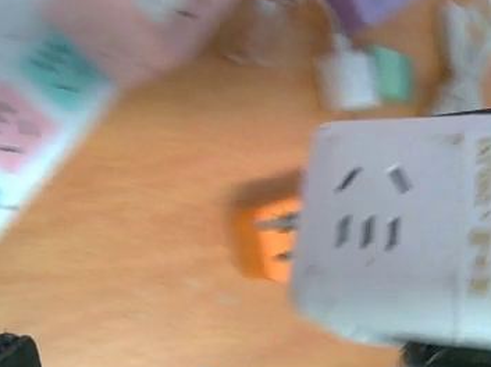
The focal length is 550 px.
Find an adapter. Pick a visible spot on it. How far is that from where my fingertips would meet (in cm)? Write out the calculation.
Where the fingertips would meet: pixel (263, 366), depth ≈ 9.5 cm
Adapter: pixel (420, 218), depth ≈ 13.1 cm
Ahead = object depth - fingertip depth = 13.1 - 9.5 = 3.6 cm
Right of the fingertips ≈ 3.8 cm
Down from the fingertips ≈ -2.3 cm
Straight-line distance = √(ahead² + right² + down²) = √(3.6² + 3.8² + (-2.3)²) = 5.7 cm
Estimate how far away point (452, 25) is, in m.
0.533
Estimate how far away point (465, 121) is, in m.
0.137
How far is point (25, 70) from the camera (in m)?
0.256
